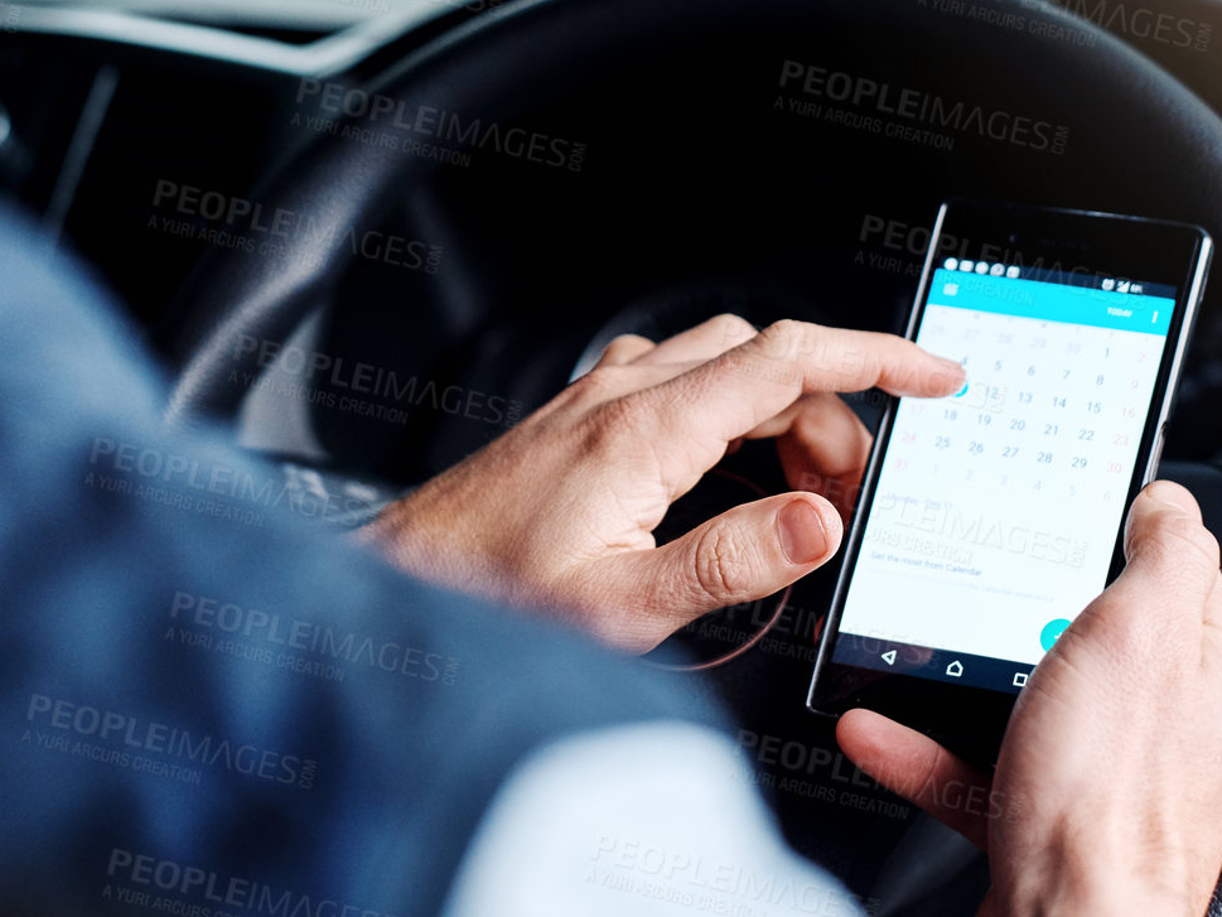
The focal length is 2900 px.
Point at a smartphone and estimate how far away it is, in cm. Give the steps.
Location: (1008, 462)
Edge pixels: (901, 719), (1109, 217)
Size in the image = sqrt((1109 - 901)^2 + (719 - 217)^2) = 543 px
True size ≈ 15.0 cm
Distance = focal length * true size / size in the image = 2900 * 15.0 / 543 = 80.1 cm
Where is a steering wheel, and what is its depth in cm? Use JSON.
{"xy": [1105, 173], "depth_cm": 88.3}
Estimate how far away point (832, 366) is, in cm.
80.3
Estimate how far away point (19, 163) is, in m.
1.129
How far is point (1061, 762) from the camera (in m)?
0.728
